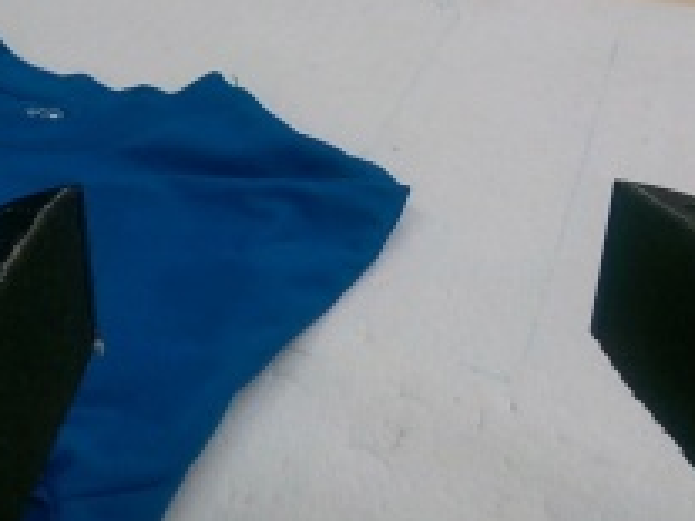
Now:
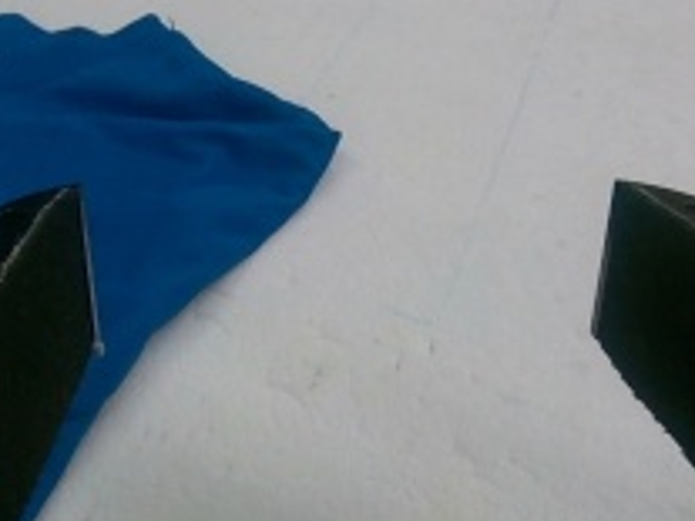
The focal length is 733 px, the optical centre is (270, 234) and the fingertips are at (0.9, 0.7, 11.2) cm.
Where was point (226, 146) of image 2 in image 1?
[297, 203]
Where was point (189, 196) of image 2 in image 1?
[262, 254]
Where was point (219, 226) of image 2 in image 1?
[294, 284]
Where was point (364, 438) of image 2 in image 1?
[451, 501]
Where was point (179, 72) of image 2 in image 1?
[246, 129]
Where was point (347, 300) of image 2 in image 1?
[425, 358]
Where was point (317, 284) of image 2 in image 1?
[394, 341]
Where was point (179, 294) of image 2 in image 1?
[259, 353]
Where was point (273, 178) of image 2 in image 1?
[345, 234]
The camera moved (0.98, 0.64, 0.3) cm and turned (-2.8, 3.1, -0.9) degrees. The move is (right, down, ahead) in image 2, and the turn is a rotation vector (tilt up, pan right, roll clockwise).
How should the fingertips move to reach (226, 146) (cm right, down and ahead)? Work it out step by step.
Match in image 1: (297, 203)
Lens distortion: small
Corrected for the turn = (297, 203) rotated by (2.8, -3.1, 0.9) degrees = (258, 167)
Shift in x = 258 − 226 = 32 px
Pixels from centre = 258 − 270 = -12 px
Depth = (focal length × move right − pixels from centre × move ahead) ÷ shift = (733 × 0.98 − (-12) × 0.3) ÷ 32 = (718.34 − (-3.6)) ÷ 32 = 721.94 ÷ 32 = 22.6 cm
Right of the camera = (x − centre x) × depth ÷ focal length = (226 − 270) × 22.6 ÷ 733 = -1.4 cm
Down from the camera = (y − centre y) × depth ÷ focal length = (146 − 234) × 22.6 ÷ 733 = -2.7 cm
Offset = (right, down, depth) − fingertips = (-1.4, -2.7, 22.6) − (0.9, 0.7, 11.2) = (-2.3, -3.4, 11.4) cm
If I closed now, would that point be between the fingertips? no
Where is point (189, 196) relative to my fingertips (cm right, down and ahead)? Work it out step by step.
Match in image 1: (262, 254)
Lens distortion: small
Corrected for the turn = (262, 254) rotated by (2.8, -3.1, 0.9) degrees = (222, 218)
Shift in x = 222 − 189 = 33 px
Pixels from centre = 222 − 270 = -48 px
Depth = (focal length × move right − pixels from centre × move ahead) ÷ shift = (733 × 0.98 − (-48) × 0.3) ÷ 33 = (718.34 − (-14.4)) ÷ 33 = 732.74 ÷ 33 = 22.2 cm
Right of the camera = (x − centre x) × depth ÷ focal length = (189 − 270) × 22.2 ÷ 733 = -2.5 cm
Down from the camera = (y − centre y) × depth ÷ focal length = (196 − 234) × 22.2 ÷ 733 = -1.2 cm
Offset = (right, down, depth) − fingertips = (-2.5, -1.2, 22.2) − (0.9, 0.7, 11.2) = (-3.4, -1.9, 11.0) cm
If I closed now, would that point be between the fingertips? no
